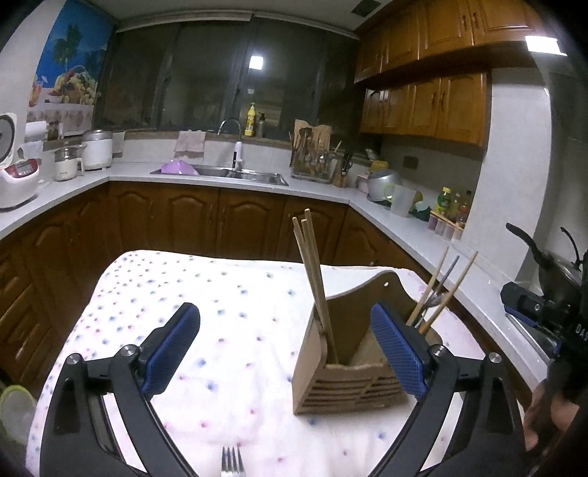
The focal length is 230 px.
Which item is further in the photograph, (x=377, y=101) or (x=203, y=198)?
(x=377, y=101)

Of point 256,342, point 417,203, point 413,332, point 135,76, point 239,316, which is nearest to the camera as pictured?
point 413,332

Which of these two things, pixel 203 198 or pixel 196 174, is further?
pixel 196 174

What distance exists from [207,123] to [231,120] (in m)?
0.262

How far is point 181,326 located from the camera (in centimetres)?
8.6

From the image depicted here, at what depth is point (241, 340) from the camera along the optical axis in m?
0.324

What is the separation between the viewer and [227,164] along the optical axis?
159.4 centimetres

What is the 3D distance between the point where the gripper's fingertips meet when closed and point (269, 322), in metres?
0.263

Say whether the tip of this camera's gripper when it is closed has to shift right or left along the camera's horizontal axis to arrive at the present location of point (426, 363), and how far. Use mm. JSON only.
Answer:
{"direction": "right", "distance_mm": 51}

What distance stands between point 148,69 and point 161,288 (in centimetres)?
207.0

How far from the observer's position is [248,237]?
128.0 cm

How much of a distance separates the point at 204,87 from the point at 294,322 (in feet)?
6.251

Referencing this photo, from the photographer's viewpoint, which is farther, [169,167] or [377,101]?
[377,101]

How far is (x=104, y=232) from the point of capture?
1.057 metres

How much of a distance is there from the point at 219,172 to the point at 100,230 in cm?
87.3

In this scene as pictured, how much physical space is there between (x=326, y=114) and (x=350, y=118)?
22.2 centimetres

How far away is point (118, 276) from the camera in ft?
1.244

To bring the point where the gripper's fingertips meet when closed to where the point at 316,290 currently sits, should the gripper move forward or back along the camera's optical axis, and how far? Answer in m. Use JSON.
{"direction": "forward", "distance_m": 0.068}

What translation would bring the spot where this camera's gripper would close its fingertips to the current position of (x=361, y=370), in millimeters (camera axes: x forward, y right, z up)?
(50, 75, -88)

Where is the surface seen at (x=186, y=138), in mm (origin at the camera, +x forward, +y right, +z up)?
(1457, -713, 763)

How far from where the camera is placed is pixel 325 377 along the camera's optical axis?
7.19 inches

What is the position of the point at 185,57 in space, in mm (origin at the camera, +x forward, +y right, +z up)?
(1325, -837, 1569)

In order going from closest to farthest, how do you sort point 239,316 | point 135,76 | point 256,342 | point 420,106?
1. point 256,342
2. point 239,316
3. point 420,106
4. point 135,76

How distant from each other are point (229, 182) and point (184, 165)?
1.395 ft

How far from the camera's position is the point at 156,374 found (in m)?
0.061

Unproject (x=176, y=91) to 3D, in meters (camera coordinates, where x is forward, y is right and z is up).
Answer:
(1.443, -0.896, 1.261)

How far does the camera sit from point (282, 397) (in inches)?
9.59
